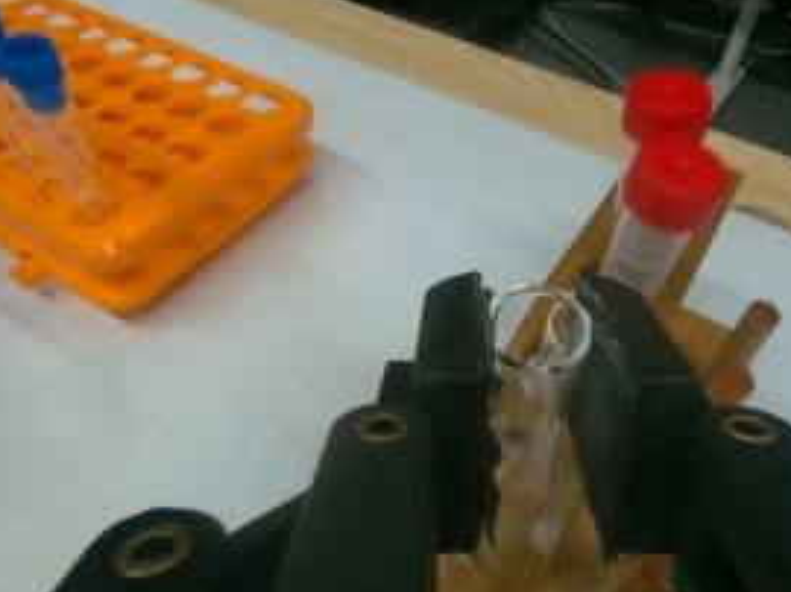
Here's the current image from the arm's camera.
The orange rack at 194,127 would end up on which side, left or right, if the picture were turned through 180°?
right
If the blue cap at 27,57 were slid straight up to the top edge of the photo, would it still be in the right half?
no
